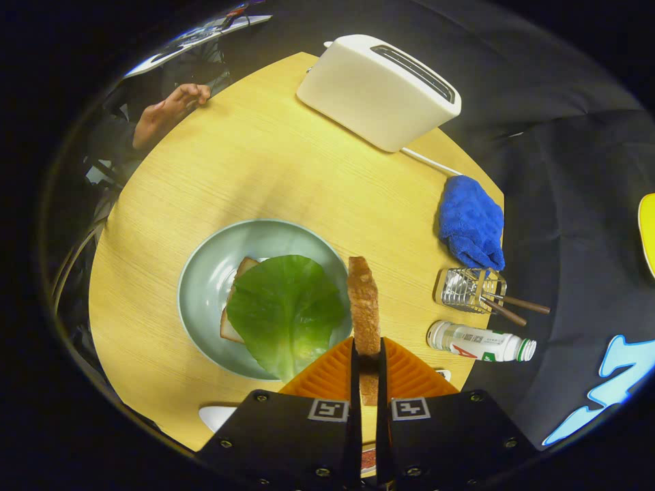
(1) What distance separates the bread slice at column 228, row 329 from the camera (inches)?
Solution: 8.6 inches.
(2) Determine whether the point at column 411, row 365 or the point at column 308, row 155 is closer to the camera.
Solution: The point at column 411, row 365 sits closer.
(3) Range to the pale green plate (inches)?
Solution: 8.9 inches, roughly.
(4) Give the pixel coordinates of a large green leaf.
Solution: column 284, row 310
